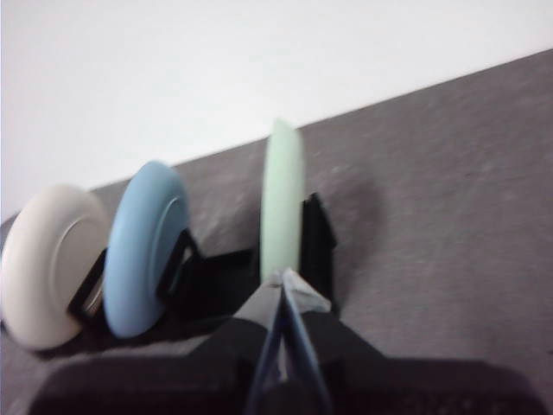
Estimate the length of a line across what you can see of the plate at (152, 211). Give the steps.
Actual span ≈ 18.0 cm
Opposite edges: (118, 336), (167, 166)
Span in the image = √((167 - 118)² + (336 - 166)²) = 177 px
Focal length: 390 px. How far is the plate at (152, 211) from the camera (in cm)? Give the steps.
Depth = focal length × actual span / span in the image = 390 × 18.0 / 177 = 39.7 cm
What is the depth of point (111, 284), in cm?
34.4
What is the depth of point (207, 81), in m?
0.74
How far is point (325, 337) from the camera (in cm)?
8.7
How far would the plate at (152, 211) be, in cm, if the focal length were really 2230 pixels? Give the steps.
Depth = focal length × actual span / span in the image = 2230 × 18.0 / 177 = 226.8 cm
